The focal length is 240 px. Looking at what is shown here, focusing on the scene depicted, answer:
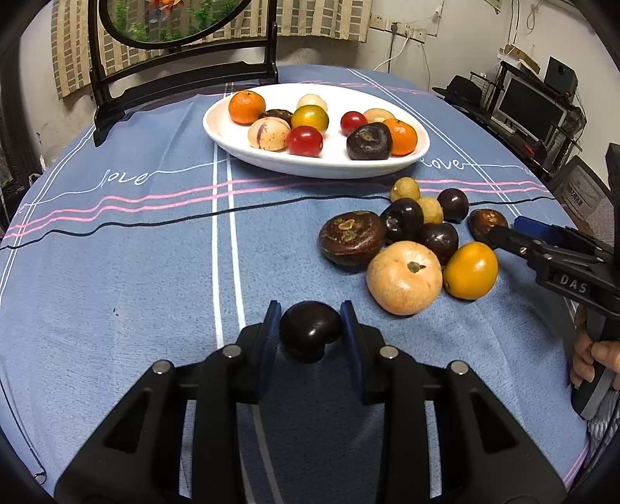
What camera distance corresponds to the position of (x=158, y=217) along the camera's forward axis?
0.162 m

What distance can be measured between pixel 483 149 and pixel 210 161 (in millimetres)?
396

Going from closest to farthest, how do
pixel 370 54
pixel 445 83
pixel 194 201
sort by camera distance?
1. pixel 194 201
2. pixel 370 54
3. pixel 445 83

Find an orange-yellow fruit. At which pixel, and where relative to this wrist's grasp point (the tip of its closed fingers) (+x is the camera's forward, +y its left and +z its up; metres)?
(470,270), offset (-0.007, -0.101, 0.019)

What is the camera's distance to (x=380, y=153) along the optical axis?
20.0 cm

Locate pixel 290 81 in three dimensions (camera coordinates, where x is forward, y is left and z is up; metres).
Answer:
(0.407, 0.041, 0.340)

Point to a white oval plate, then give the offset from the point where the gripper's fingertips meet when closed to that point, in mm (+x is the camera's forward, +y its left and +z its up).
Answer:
[232,143], offset (39, 61, 115)

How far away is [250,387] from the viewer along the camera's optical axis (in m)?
0.064

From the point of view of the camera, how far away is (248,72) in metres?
0.352

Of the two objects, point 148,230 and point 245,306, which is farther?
point 148,230

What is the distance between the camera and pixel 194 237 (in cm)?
15.4

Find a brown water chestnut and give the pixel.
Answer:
(351, 237)

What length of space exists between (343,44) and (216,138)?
1.082 m

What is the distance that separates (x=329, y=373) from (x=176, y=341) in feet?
0.273

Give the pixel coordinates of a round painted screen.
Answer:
(174, 73)

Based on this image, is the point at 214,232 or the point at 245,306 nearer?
the point at 245,306

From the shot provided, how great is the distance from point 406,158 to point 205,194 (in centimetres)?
16.9

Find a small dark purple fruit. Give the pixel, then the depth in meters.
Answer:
(310, 333), 0.102 meters

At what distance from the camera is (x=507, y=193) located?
22.3cm

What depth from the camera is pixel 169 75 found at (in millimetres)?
301

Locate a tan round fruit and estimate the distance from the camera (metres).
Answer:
(403, 277), 0.117 metres

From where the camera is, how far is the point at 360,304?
0.442 ft

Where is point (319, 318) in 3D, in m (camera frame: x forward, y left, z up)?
(0.106, -0.004, -0.033)
